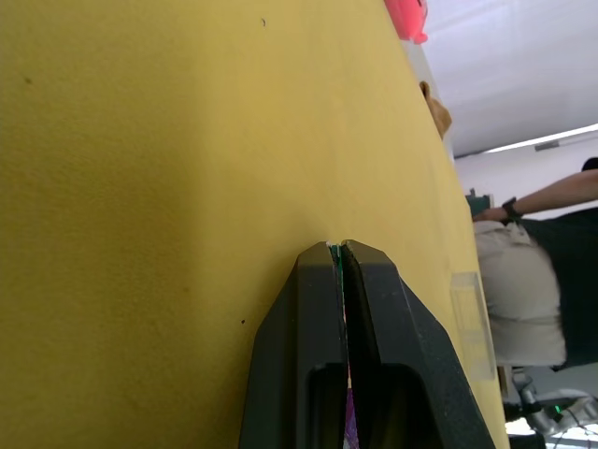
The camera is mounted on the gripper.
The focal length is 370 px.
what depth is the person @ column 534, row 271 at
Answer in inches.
Maybe 35.3 inches.
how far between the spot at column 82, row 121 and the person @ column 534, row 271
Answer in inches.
About 41.3 inches, straight-line.
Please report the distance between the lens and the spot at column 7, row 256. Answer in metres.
I'd say 0.053 metres.
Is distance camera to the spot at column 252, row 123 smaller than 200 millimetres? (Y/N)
Y.
